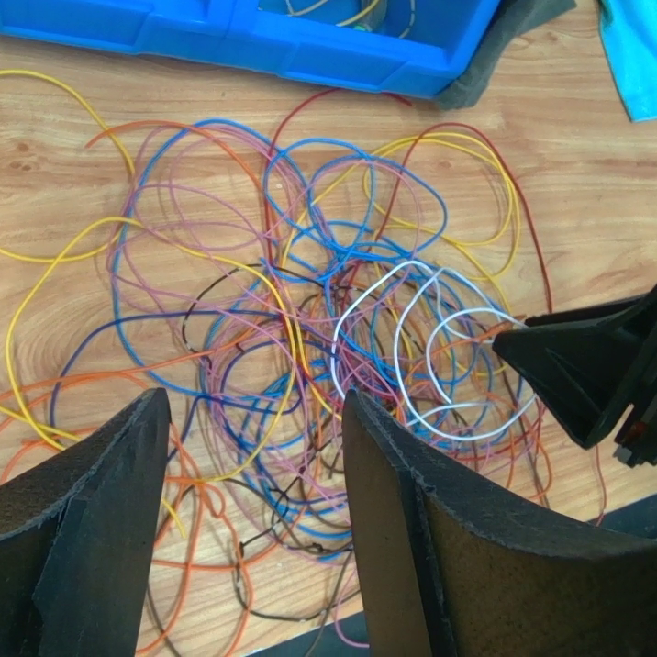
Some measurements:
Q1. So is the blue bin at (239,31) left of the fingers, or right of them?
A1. Left.

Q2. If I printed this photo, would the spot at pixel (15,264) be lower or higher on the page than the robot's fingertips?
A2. Higher.

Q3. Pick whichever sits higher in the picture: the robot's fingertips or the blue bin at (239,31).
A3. The blue bin at (239,31).

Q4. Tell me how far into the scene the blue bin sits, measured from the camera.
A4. Approx. 0.310 m.

